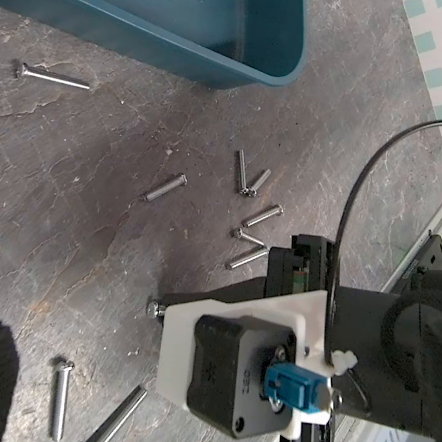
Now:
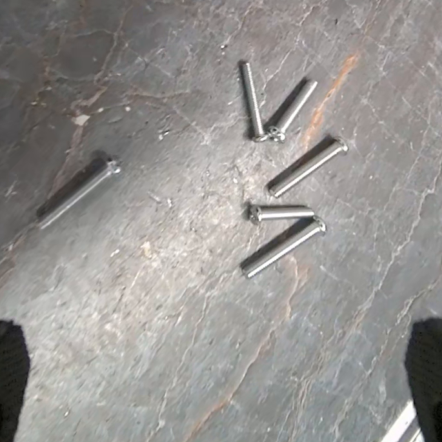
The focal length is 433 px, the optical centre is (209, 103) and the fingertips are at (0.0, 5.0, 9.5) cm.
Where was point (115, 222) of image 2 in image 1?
[174, 211]
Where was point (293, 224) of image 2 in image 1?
[253, 247]
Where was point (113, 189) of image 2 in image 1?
[177, 193]
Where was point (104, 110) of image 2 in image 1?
[179, 150]
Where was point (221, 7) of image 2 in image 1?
[232, 119]
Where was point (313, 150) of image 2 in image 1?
[265, 209]
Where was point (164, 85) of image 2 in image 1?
[204, 148]
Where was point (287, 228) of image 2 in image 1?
[250, 248]
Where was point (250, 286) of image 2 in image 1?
[229, 276]
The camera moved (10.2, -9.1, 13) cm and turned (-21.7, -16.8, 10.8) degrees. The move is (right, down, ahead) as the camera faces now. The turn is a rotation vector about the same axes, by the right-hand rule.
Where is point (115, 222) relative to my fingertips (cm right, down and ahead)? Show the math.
In image 1: (174, 211)
Lens distortion: small
Corrected for the turn = (174, 211) rotated by (21.7, 16.8, -10.8) degrees = (308, 37)
Shift in x = 308 - 115 = 193 px
Pixels from centre = 308 - 209 = 99 px
Depth = (focal length * move right - pixels from centre * move ahead) / shift = (433 * 10.2 - 99 * 13) / 193 = (4416.6 - 1287) / 193 = 3129.6 / 193 = 16.2 cm
Right of the camera ~ -3.5 cm
Down from the camera ~ 4.2 cm
From the fingertips = (right, down, depth) - fingertips = (-3.5, 4.2, 16.2) - (0.0, 5.0, 9.5) = (-3.5, -0.8, 6.7) cm
Between the fingers? no
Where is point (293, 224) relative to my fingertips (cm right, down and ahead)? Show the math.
In image 1: (253, 247)
Lens distortion: small
Corrected for the turn = (253, 247) rotated by (21.7, 16.8, -10.8) degrees = (397, 59)
Shift in y = 59 - 224 = -165 px
Pixels from centre = 59 - 103 = -44 px
Depth = (focal length * move down - pixels from centre * move ahead) / shift = (433 * (-9.1) - (-44) * 13) / (-165) = (-3940.3 - (-572)) / (-165) = -3368.3 / (-165) = 20.4 cm
Right of the camera ~ 4.0 cm
Down from the camera ~ 5.3 cm
From the fingertips = (right, down, depth) - fingertips = (4.0, 5.3, 20.4) - (0.0, 5.0, 9.5) = (4.0, 0.3, 10.9) cm
Between the fingers? no
